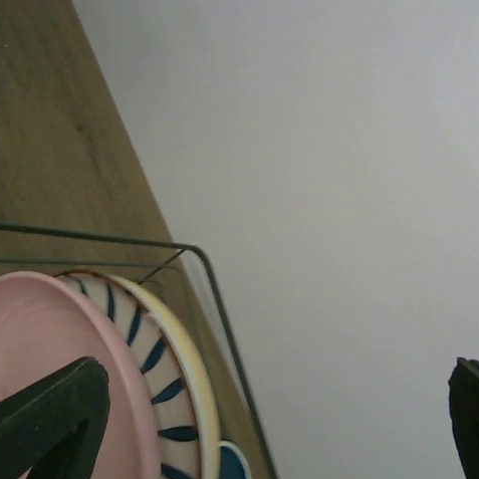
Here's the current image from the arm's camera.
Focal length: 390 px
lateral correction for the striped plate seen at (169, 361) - Left
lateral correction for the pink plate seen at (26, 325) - Left
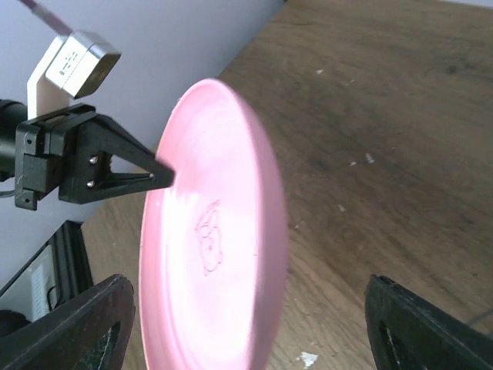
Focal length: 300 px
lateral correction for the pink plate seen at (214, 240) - Left
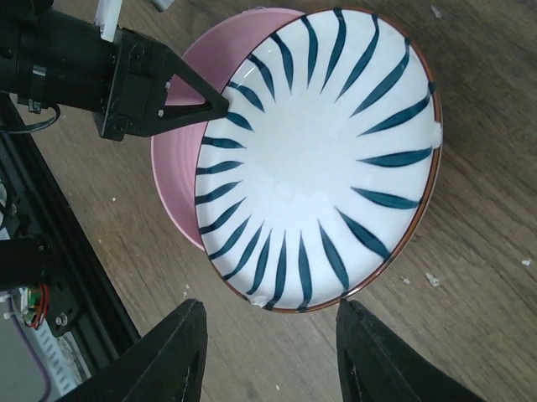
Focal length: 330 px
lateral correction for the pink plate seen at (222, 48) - Left
